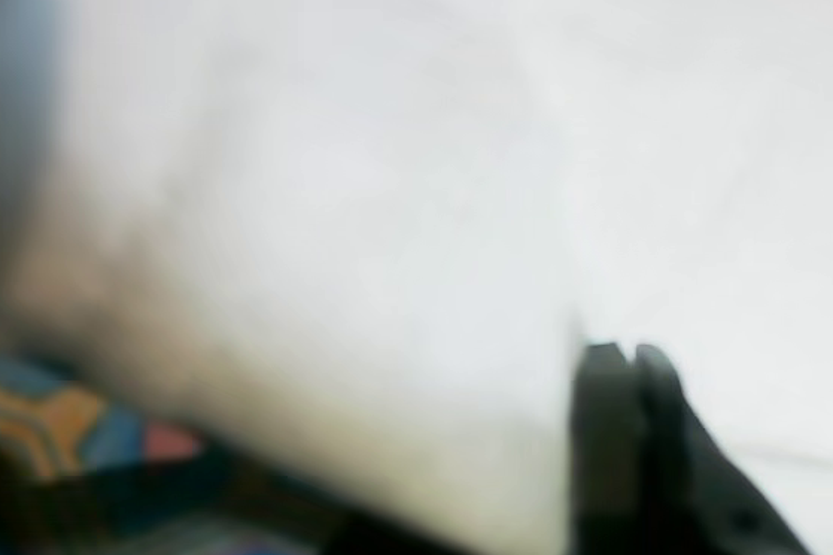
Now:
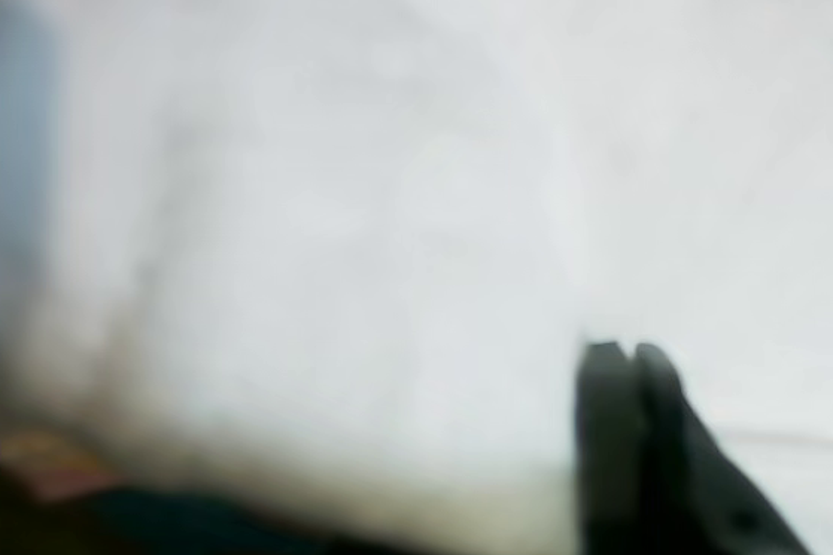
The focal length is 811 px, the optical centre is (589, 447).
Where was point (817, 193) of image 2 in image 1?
out of view
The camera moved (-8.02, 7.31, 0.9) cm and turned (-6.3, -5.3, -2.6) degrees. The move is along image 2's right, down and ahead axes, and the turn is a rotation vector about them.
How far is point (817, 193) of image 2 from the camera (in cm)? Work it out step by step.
In image 1: out of view, so can't triangulate
Depth by eye ≈ 14.4 cm
